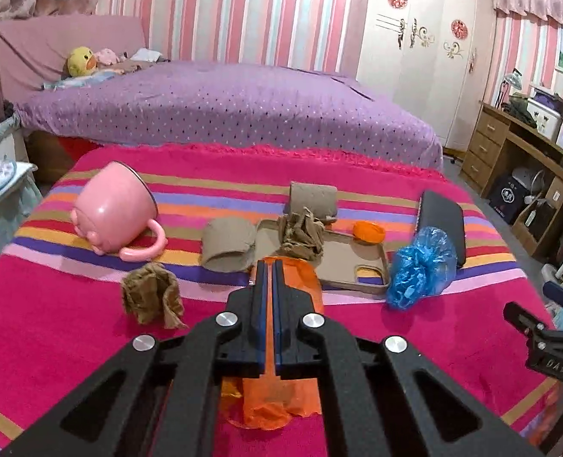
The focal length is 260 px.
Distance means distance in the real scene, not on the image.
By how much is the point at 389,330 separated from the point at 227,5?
9.829 feet

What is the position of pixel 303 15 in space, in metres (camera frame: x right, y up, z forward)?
(0.255, 2.171, 2.065)

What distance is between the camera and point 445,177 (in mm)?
495

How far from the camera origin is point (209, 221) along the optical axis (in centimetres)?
28.8

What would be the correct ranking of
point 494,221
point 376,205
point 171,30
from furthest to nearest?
point 171,30
point 494,221
point 376,205

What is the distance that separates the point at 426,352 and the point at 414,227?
189 millimetres

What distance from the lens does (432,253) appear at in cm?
23.4

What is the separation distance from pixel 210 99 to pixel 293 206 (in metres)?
0.786

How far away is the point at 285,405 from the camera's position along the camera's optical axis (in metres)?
0.143

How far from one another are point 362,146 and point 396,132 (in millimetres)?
159

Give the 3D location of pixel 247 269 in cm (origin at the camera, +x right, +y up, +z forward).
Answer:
(-3.1, -3.9, 24.7)

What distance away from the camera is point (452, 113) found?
2149mm

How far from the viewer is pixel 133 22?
177.4 centimetres

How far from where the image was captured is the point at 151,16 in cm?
190.5

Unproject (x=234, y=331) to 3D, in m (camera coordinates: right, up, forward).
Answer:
(-0.014, -0.032, 0.077)

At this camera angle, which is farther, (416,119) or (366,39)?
(366,39)

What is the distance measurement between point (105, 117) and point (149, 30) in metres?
2.199

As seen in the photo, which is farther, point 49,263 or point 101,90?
point 101,90

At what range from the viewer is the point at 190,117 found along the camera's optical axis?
86.0 cm

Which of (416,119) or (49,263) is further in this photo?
(416,119)

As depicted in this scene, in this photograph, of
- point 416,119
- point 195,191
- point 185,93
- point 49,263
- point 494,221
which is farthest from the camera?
point 494,221

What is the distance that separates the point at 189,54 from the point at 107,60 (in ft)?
3.690

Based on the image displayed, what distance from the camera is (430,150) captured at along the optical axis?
0.962 meters
